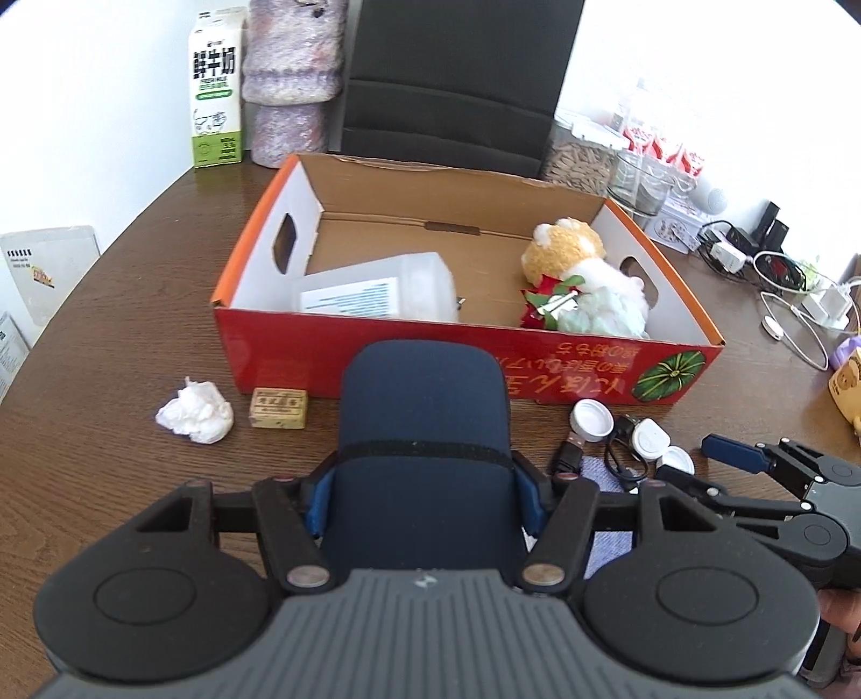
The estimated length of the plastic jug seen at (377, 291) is 90 millimetres.
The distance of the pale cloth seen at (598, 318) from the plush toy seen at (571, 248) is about 98 millimetres.
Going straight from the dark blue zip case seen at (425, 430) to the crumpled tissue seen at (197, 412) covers 144 millimetres.
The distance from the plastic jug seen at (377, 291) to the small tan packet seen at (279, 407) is 86 millimetres.
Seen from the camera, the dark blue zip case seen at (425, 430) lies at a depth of 122 millimetres.
